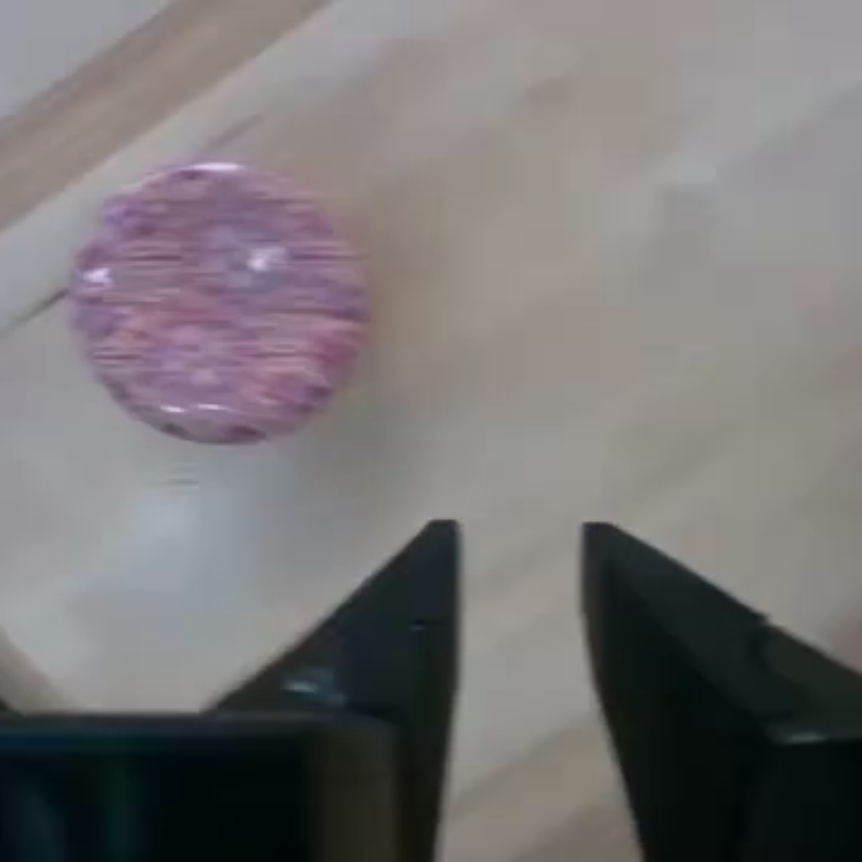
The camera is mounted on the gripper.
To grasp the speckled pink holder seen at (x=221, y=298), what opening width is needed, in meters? 0.061 m.
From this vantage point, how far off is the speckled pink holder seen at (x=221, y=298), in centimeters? 17.1 cm.
